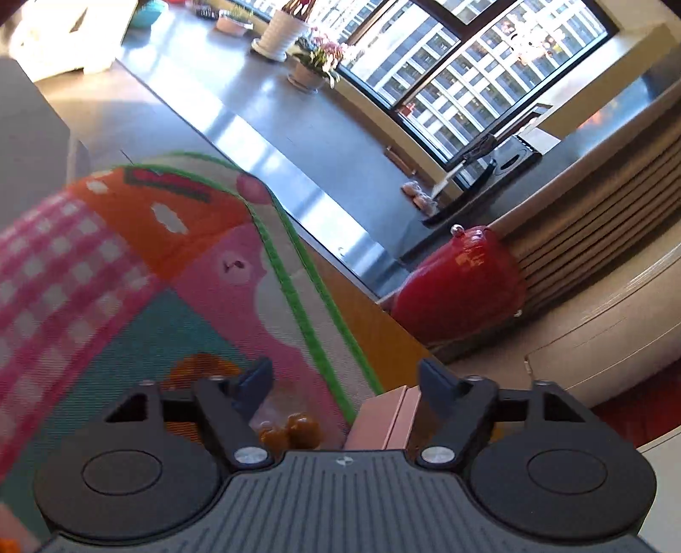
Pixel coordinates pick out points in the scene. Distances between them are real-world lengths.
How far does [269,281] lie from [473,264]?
602mm

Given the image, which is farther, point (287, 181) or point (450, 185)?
point (450, 185)

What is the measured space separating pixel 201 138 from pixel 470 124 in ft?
6.812

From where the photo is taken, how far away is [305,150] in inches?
62.64

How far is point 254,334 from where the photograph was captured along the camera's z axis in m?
0.235

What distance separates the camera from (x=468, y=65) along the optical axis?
1.906m

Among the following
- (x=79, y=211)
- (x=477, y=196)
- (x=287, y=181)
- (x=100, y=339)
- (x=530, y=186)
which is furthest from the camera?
(x=287, y=181)

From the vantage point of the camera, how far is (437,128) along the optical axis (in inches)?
91.63

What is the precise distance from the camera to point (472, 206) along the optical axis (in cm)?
120.3

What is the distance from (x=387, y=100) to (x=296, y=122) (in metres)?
1.076

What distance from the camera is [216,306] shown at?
225mm

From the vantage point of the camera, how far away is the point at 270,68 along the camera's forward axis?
1929mm

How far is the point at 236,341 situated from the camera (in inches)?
8.77

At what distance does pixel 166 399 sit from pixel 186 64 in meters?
2.036

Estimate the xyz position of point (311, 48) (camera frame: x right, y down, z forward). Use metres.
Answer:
(-0.253, -1.820, 1.913)

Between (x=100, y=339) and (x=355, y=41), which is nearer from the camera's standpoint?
(x=100, y=339)

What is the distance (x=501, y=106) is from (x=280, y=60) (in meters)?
1.780

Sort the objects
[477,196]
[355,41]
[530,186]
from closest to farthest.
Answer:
[530,186] → [477,196] → [355,41]

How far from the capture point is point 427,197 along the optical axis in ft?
6.701

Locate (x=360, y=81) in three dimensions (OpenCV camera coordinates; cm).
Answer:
(12.9, -171.2, 223.6)

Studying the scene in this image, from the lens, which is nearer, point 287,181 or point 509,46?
point 287,181

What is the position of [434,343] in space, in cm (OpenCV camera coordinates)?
(26.9, 16.8, 92.1)

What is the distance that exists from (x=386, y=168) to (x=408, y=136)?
1.519 ft
